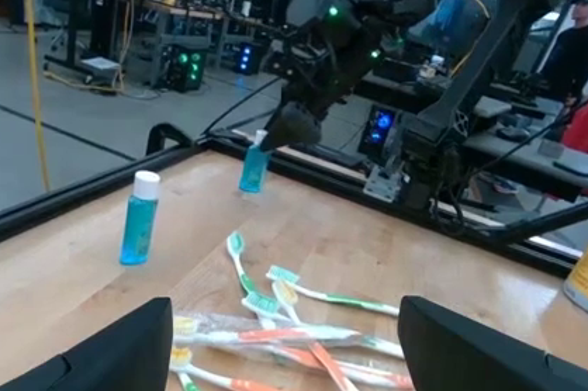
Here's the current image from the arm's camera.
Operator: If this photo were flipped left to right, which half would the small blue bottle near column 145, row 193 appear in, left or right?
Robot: right
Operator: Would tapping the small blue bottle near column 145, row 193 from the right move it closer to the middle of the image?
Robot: no
